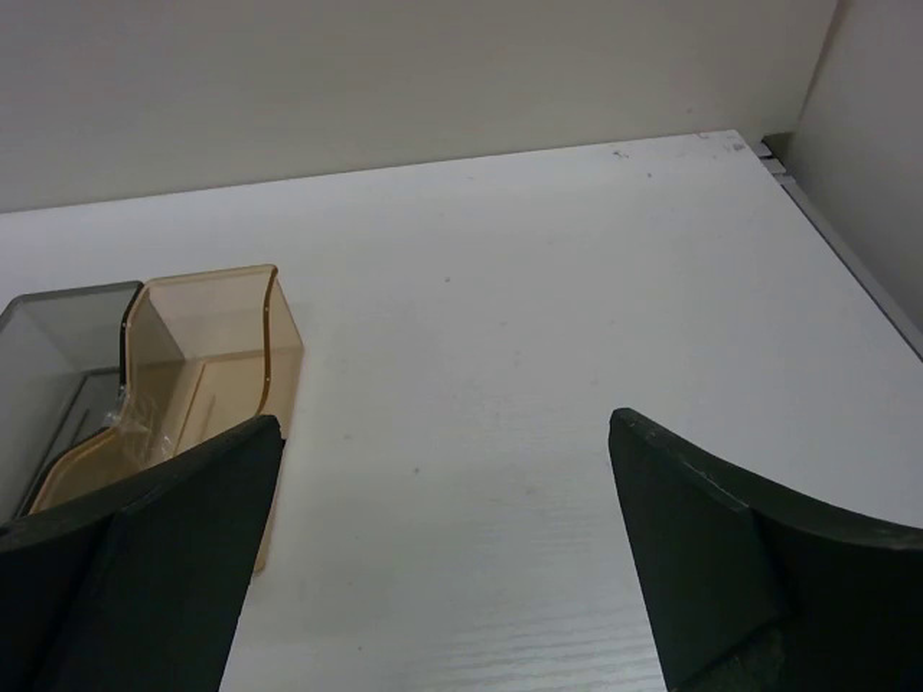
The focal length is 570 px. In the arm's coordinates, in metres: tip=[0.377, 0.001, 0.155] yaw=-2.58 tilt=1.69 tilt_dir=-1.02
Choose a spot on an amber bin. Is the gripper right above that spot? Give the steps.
Amber bin: at (212, 353)
Where the gripper would land: (488, 623)
Error right in the image ≈ -0.173 m
Error up in the image ≈ 0.172 m
Image right, in the arm's axes = (cos(yaw), sin(yaw)) = (cos(-2.58), sin(-2.58)) = (-0.846, -0.533)
Image up, in the arm's axes = (-sin(yaw), cos(yaw)) = (0.533, -0.846)
Move = error right * image right + error up * image up = -0.173 * (-0.846, -0.533) + 0.172 * (0.533, -0.846) = (0.238, -0.053) m
New position = tip + move = (0.377, 0.001) + (0.238, -0.053) = (0.615, -0.052) m
Length of the move = sqrt(0.238^2 + (-0.053)^2) = 0.244 m
Lined up (within 0.02 m)? 0.244 >= 0.02, so no
